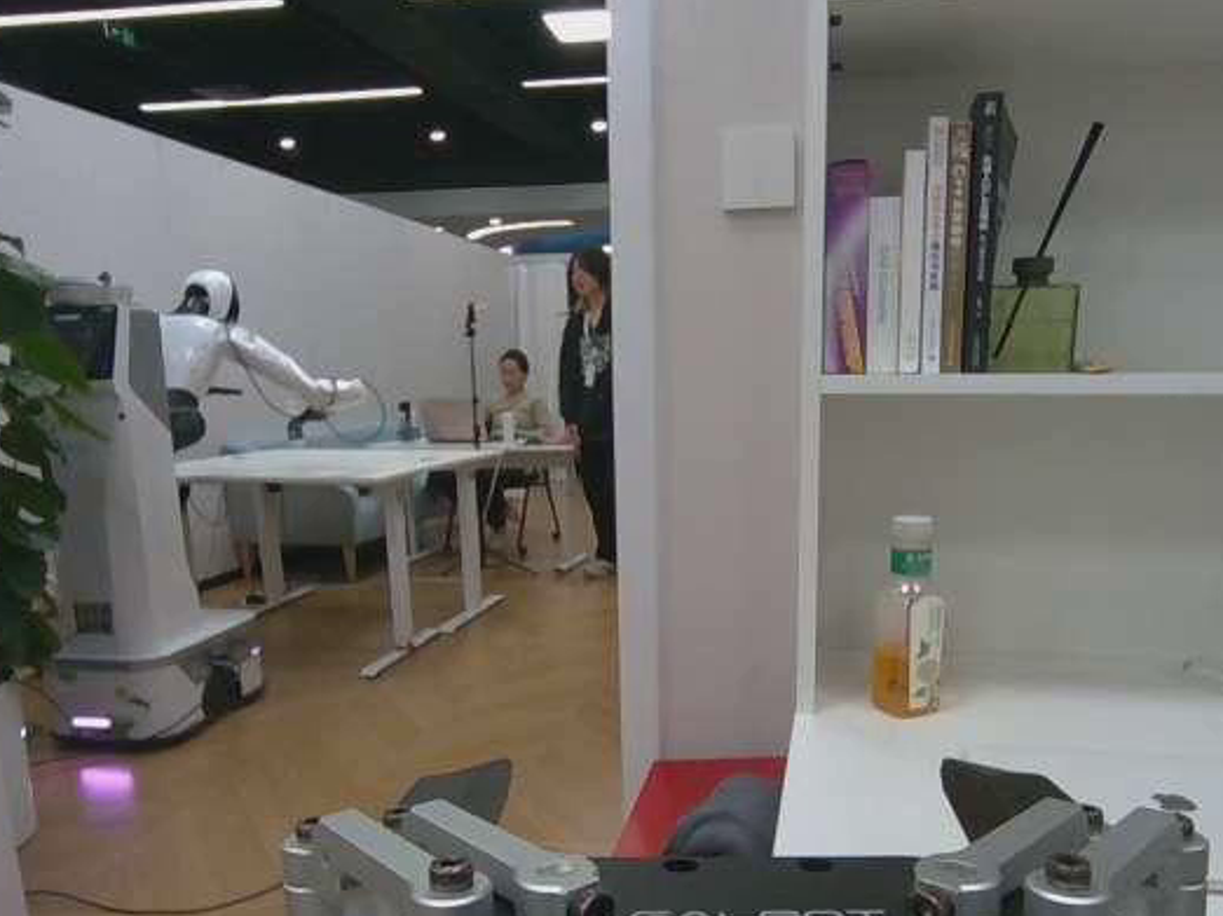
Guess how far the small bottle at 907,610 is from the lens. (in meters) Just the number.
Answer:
0.910
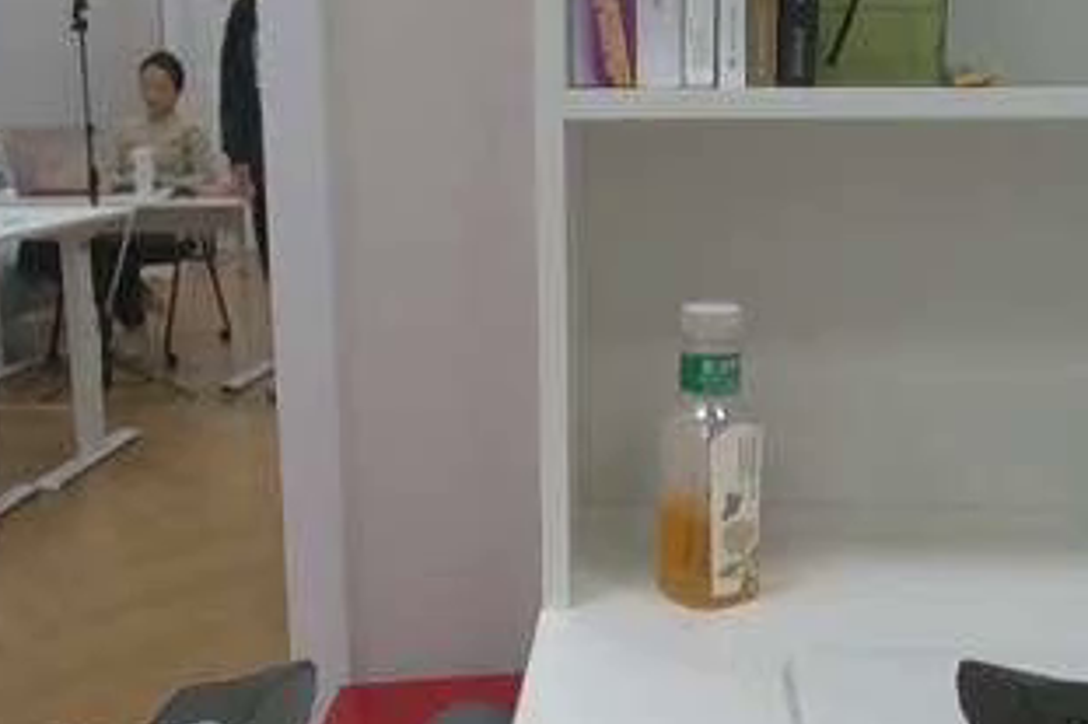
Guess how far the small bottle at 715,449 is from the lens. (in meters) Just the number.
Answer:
0.897
